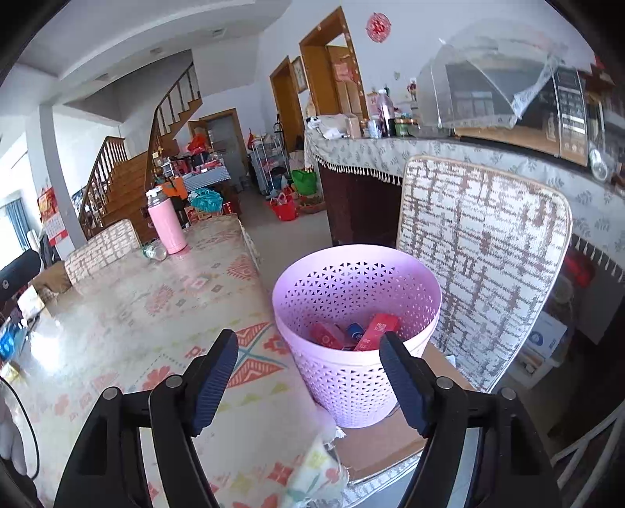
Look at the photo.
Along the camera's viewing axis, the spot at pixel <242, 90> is 3806 mm out.
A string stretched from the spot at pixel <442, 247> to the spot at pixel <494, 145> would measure 438 mm.
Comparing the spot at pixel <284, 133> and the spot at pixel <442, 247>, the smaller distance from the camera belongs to the spot at pixel <442, 247>.
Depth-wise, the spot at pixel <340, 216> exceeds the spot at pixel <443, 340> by 1155 mm.
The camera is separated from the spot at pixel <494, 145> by 496 mm.
